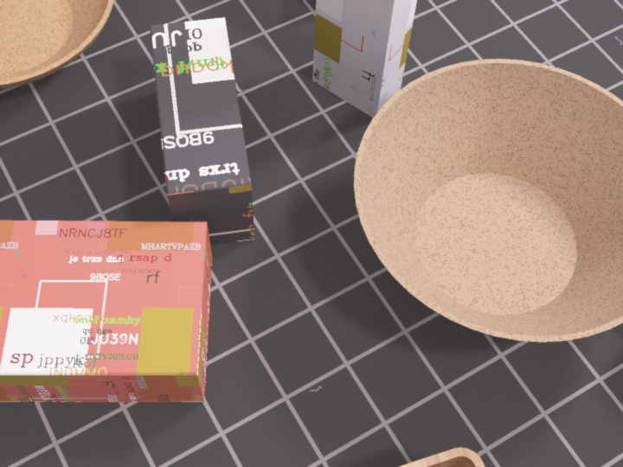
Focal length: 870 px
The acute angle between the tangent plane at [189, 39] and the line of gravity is 90°.
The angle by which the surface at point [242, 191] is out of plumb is 0°.
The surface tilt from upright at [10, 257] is 90°.
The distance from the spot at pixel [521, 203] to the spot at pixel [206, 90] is 16.5 cm.
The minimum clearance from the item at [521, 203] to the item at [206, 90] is 4.5 cm.
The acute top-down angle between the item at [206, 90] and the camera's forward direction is 12°.
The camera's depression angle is 61°.
